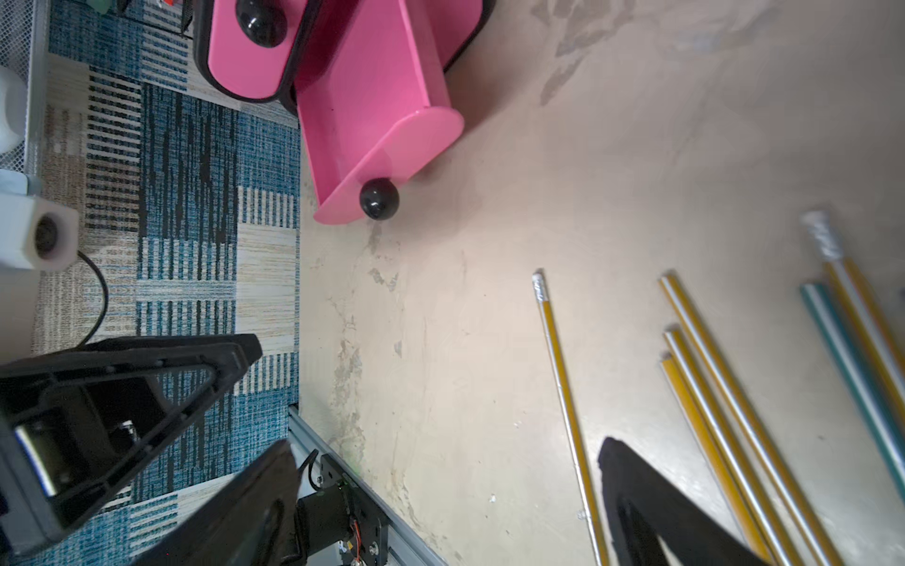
With depth held fixed, what translation aligns the gripper with the round black knob @ [378, 199]?
Answer: Left: 5.3 centimeters; up: 3.2 centimeters
